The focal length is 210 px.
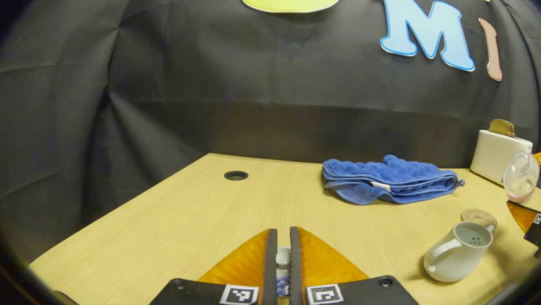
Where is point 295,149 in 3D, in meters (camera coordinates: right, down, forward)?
(0.074, -0.009, 0.591)

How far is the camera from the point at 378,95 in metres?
0.483

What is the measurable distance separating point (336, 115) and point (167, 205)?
1.541 ft

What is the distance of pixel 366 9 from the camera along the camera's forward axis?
411 mm

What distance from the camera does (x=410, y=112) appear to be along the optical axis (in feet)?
1.560

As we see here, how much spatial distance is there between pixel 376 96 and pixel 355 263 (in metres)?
0.475

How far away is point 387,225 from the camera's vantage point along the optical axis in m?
0.283

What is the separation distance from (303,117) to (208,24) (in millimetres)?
422

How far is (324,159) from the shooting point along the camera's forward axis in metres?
0.588

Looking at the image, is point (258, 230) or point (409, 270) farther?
point (258, 230)

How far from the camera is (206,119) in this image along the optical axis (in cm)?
58.3

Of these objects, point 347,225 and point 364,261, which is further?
point 347,225

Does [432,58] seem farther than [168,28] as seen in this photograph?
No

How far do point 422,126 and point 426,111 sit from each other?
2.14 inches

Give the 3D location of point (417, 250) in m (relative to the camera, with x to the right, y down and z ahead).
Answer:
(0.205, 0.165, 0.203)

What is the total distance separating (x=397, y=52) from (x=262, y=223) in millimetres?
596

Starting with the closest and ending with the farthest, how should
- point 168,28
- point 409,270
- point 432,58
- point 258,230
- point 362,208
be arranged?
point 409,270
point 258,230
point 362,208
point 432,58
point 168,28

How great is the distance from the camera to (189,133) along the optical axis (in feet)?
1.999

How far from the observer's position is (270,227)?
0.292 metres

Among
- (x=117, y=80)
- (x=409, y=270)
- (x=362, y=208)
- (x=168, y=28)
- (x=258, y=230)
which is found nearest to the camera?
(x=409, y=270)

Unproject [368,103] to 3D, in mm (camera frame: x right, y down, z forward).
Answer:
(267, -149, 495)

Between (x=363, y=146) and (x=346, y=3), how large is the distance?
500mm

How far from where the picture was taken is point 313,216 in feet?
1.073
